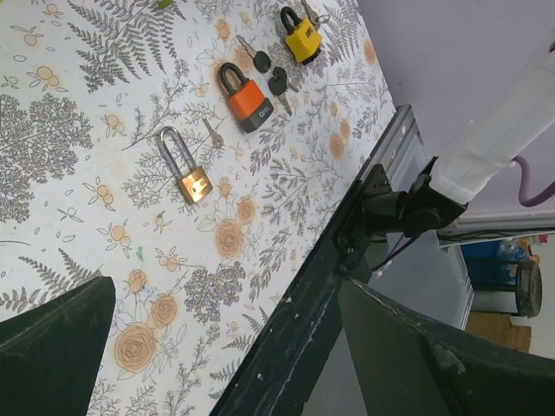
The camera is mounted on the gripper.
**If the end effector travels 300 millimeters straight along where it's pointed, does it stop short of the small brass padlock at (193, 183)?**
No

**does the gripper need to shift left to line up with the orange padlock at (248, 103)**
No

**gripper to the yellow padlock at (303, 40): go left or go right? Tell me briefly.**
Hmm, right.

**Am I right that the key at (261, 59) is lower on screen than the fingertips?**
No.

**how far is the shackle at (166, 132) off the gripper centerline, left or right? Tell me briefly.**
Roughly 60 millimeters to the left.

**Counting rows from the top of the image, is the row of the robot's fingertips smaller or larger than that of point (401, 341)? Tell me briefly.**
The row number is smaller for the robot's fingertips.

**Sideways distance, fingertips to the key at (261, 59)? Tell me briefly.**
35 millimeters to the right, approximately.

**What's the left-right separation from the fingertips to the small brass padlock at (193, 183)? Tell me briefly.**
35 millimeters to the left, roughly.

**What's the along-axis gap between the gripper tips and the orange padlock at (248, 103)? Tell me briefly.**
Roughly 294 millimeters.

